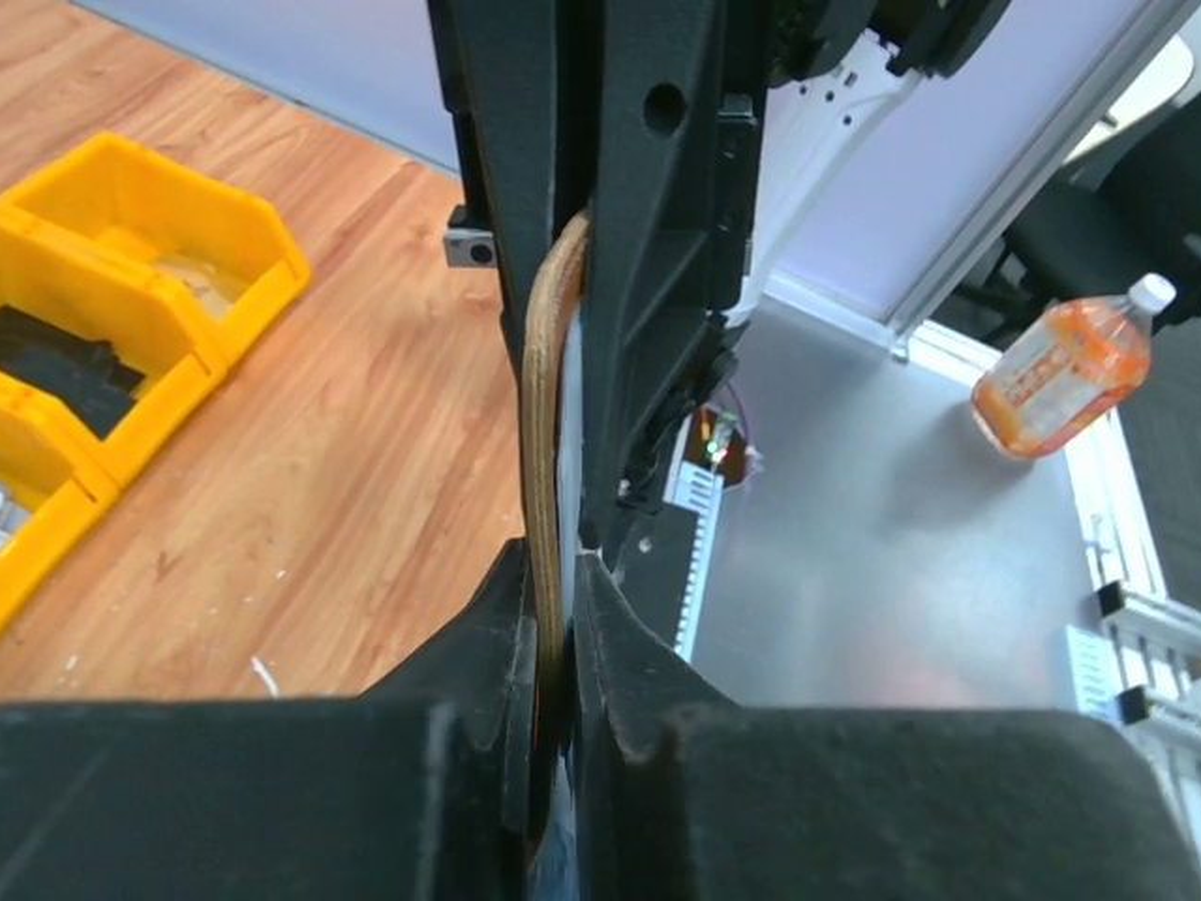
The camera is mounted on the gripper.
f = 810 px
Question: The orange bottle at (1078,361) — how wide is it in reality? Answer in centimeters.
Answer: 10

